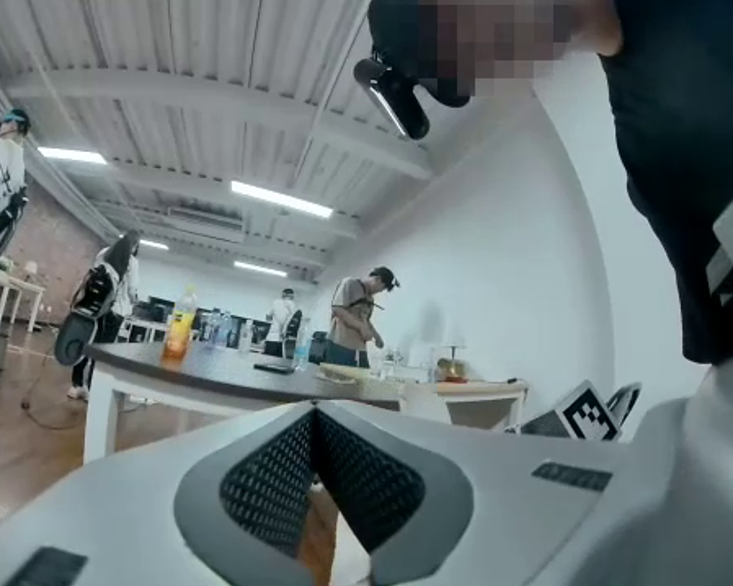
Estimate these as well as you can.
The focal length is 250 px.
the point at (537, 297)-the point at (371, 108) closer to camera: The point at (537, 297)
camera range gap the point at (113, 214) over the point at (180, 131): 1.29 meters
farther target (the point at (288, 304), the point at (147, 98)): The point at (288, 304)
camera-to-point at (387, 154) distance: 2.30 meters
